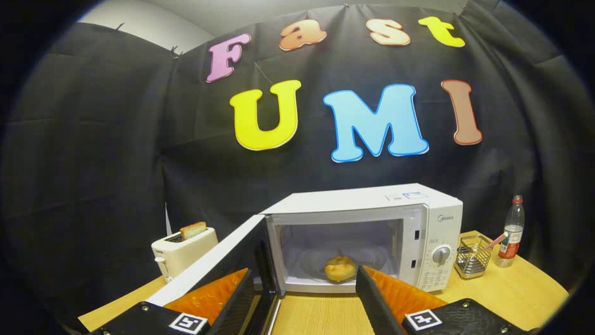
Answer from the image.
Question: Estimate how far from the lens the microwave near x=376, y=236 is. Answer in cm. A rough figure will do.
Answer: 54

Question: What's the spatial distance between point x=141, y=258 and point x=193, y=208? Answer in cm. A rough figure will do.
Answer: 39

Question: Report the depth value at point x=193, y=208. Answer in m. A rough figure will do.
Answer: 0.87

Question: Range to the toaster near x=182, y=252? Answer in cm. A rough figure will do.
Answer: 45

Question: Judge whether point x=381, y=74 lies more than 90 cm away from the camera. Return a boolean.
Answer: false

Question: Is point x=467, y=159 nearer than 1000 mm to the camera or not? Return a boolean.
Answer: true

